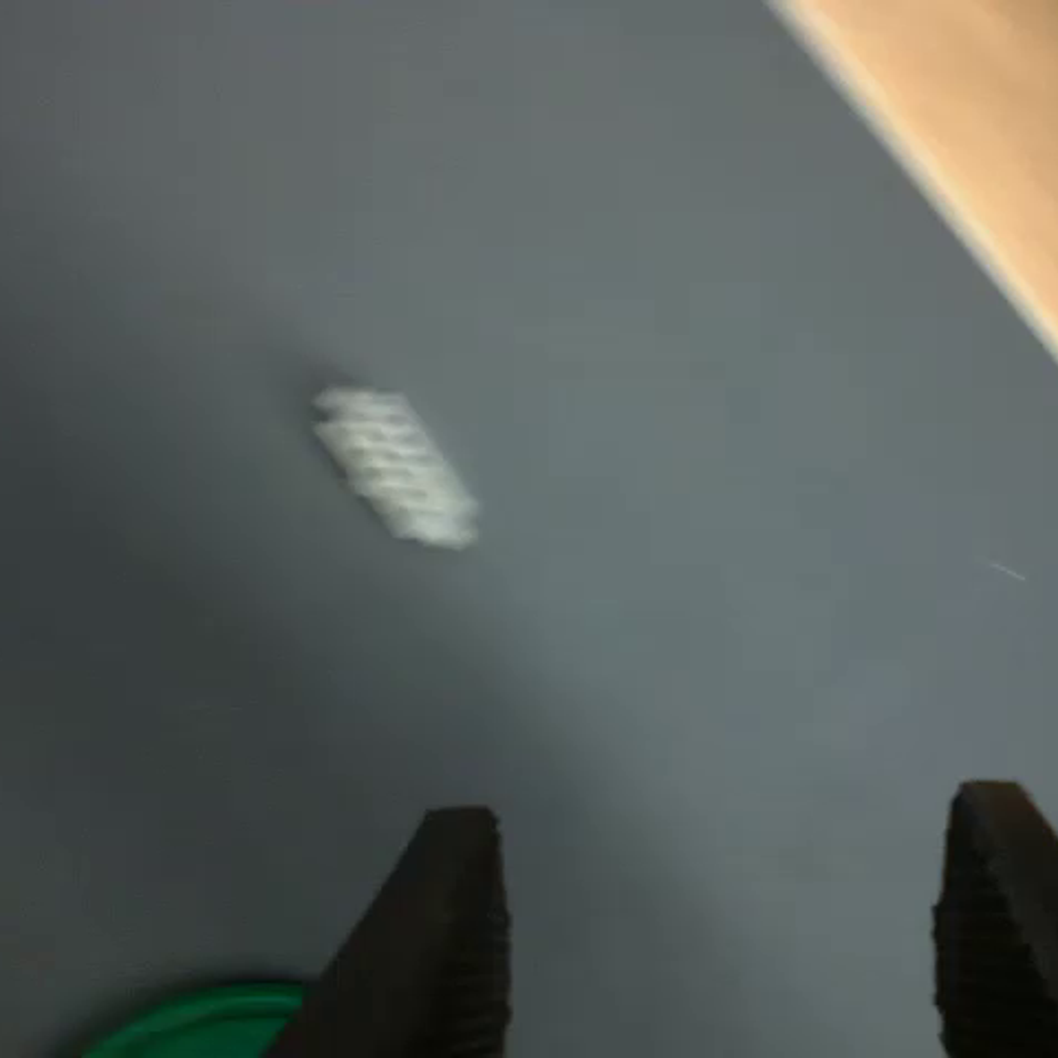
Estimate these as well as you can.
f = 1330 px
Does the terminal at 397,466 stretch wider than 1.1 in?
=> Nope.
